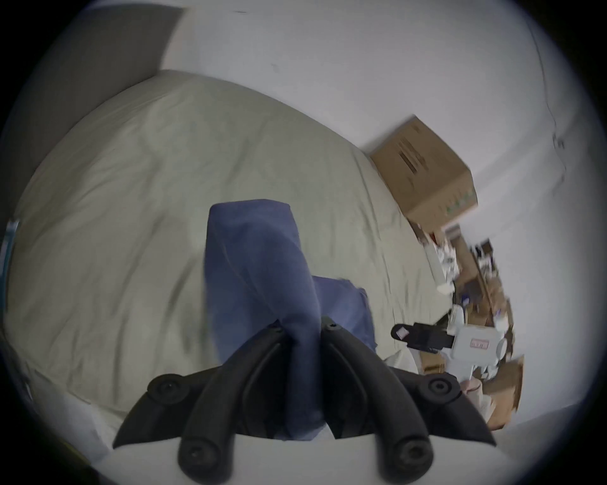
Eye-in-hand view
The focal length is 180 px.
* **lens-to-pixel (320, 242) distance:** 41.2 cm
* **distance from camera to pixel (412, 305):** 52.2 cm
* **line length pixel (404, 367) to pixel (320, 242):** 40.7 cm
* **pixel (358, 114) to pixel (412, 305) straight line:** 109.7 cm
